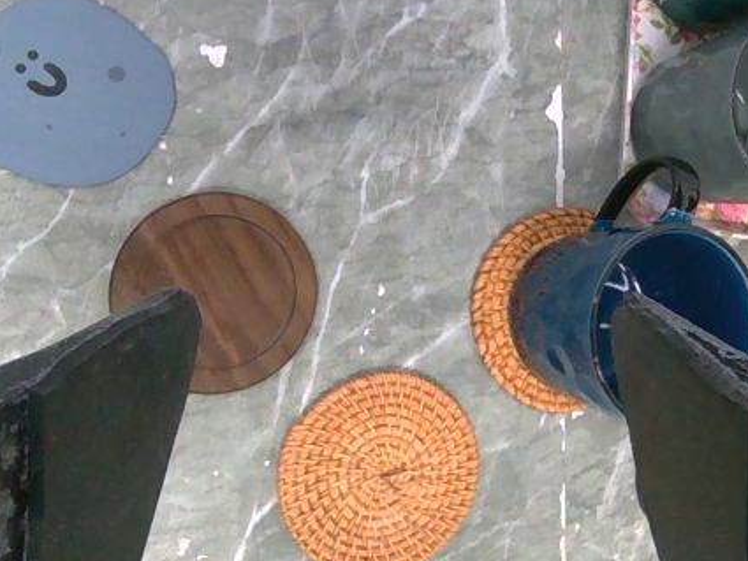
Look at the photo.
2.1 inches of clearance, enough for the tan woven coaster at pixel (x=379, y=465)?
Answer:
no
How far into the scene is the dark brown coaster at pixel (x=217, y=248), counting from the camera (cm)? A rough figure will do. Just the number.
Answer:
34
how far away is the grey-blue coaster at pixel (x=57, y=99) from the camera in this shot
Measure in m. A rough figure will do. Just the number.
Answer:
0.32
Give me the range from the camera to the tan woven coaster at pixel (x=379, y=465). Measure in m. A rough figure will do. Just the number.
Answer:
0.36
